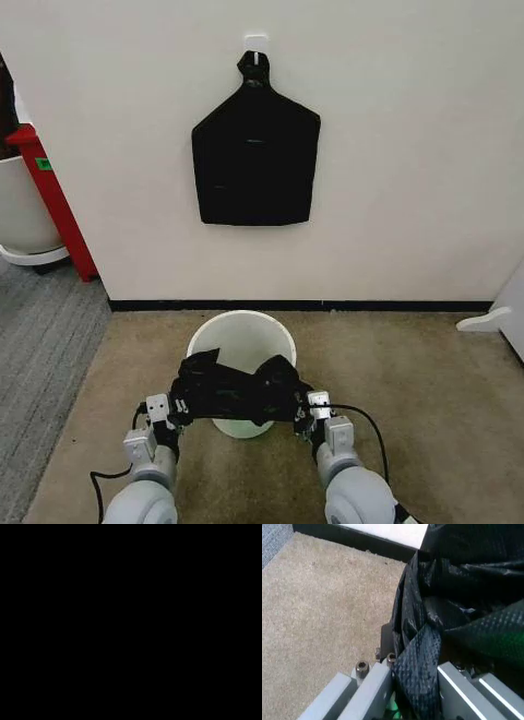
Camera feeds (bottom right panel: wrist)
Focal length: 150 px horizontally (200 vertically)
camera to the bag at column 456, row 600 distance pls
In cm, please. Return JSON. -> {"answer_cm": 12}
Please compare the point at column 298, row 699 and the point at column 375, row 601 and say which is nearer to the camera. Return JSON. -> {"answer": "point at column 298, row 699"}
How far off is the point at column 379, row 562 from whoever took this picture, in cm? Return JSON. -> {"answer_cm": 52}
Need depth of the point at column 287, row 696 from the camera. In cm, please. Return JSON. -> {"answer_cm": 26}
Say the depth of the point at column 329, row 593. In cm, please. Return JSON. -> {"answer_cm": 41}
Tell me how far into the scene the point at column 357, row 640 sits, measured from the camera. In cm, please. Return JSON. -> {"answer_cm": 35}
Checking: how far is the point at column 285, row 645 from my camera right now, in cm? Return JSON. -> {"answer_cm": 31}
